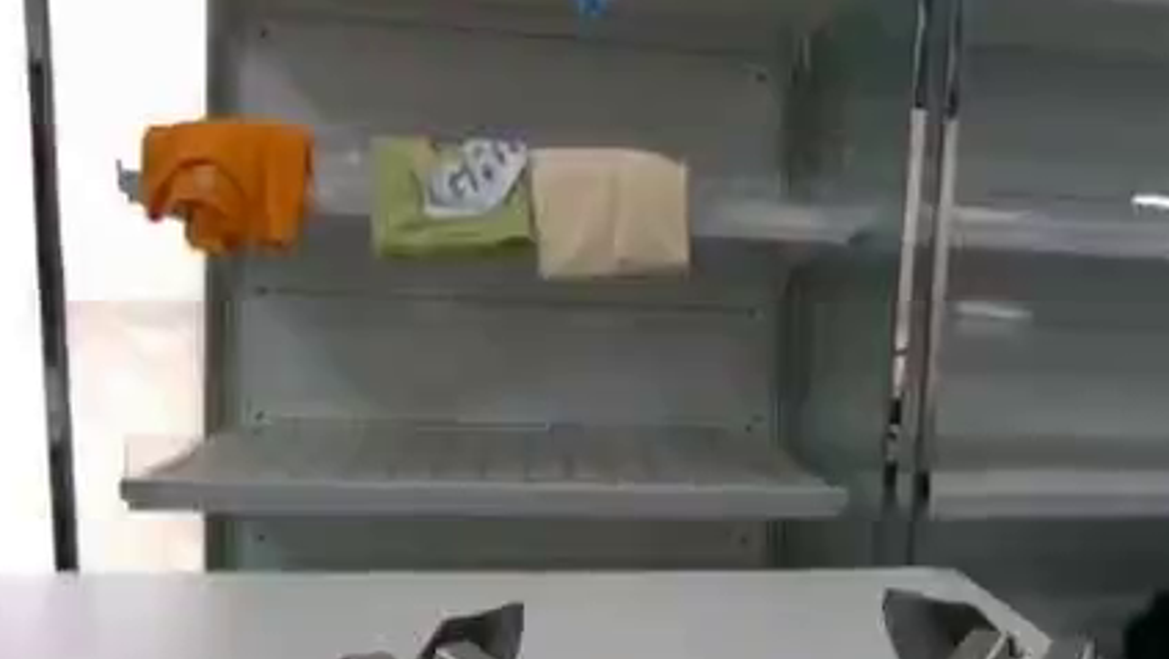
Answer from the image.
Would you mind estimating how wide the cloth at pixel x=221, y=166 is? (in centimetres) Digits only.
18.7
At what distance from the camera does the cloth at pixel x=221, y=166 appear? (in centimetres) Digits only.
104.5
